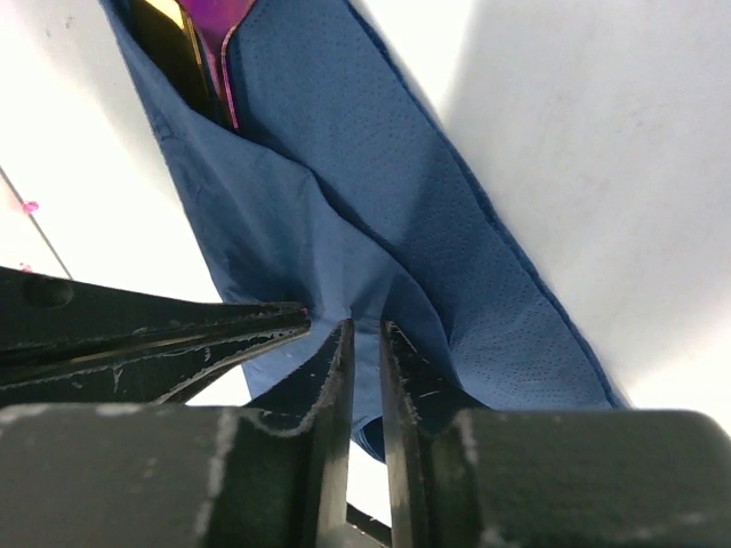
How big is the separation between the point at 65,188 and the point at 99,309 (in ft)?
0.483

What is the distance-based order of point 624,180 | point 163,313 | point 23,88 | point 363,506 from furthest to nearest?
point 363,506 → point 23,88 → point 163,313 → point 624,180

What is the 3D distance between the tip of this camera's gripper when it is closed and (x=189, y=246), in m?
0.096

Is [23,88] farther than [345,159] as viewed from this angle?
Yes

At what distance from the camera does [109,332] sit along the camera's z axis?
105mm

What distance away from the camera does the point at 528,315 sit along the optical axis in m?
0.128

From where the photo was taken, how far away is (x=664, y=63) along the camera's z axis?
0.081m

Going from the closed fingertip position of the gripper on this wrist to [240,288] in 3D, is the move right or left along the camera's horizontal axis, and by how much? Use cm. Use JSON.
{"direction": "left", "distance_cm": 4.5}

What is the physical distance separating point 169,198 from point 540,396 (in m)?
0.157

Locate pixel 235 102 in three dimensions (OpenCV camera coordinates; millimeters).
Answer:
(-36, -46, 121)

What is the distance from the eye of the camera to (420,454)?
1.84 inches

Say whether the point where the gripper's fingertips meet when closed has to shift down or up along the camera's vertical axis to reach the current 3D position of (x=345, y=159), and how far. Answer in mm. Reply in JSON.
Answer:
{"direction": "up", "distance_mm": 47}

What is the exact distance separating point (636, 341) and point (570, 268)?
2.9cm

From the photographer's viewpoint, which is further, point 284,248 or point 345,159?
point 284,248

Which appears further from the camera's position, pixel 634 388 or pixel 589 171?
pixel 634 388

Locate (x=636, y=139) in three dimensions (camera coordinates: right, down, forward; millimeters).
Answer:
(54, -27, 90)

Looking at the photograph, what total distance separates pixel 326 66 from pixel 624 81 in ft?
0.210

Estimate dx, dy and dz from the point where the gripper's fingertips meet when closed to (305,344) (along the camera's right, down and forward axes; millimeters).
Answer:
(-24, 12, 30)

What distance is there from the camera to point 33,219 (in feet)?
0.840

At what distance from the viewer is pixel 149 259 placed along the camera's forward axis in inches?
8.81

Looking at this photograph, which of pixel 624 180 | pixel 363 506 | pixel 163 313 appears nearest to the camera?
pixel 624 180

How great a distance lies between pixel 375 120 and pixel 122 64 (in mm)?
95

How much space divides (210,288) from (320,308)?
0.075 metres

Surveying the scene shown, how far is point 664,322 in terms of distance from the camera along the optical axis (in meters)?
0.112

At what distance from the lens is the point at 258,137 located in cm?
12.5

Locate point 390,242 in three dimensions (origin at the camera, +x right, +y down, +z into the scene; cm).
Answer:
(0.6, -0.9, 13.0)

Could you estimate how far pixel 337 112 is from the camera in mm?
113
